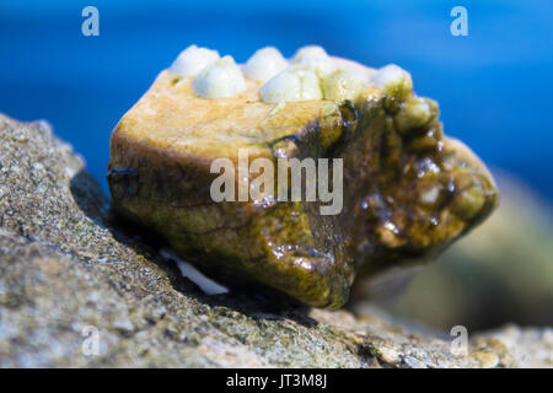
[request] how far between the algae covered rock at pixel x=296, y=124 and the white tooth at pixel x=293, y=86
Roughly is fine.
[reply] 1 centimetre
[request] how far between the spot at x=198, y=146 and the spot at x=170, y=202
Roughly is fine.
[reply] 1 centimetre
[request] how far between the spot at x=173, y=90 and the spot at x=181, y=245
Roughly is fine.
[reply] 3 centimetres
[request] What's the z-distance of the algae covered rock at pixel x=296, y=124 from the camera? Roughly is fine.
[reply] 10 centimetres
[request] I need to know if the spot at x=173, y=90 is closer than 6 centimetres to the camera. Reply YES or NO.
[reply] NO
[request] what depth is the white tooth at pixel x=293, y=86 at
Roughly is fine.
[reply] 11 centimetres
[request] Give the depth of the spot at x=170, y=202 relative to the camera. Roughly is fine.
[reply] 10 centimetres
